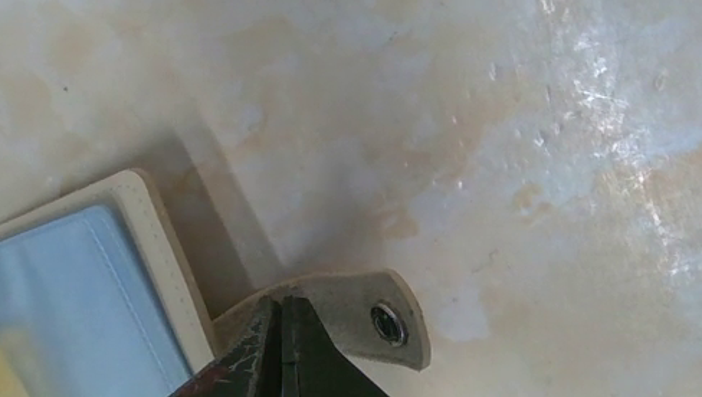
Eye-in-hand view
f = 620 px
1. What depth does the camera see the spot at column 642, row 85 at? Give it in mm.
128
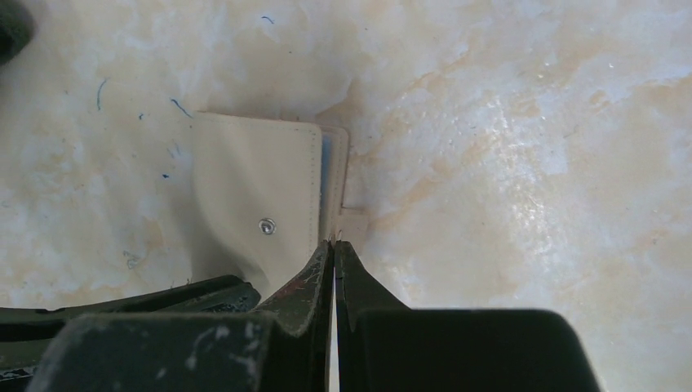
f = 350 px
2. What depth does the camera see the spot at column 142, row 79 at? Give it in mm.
191
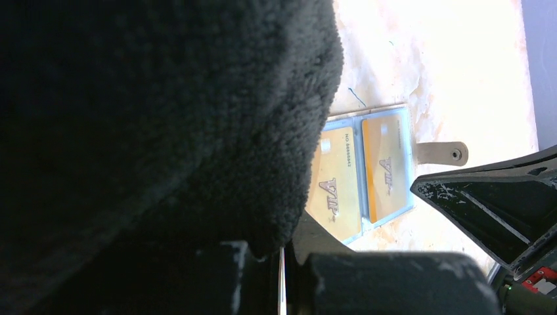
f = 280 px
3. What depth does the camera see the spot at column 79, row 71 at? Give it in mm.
28
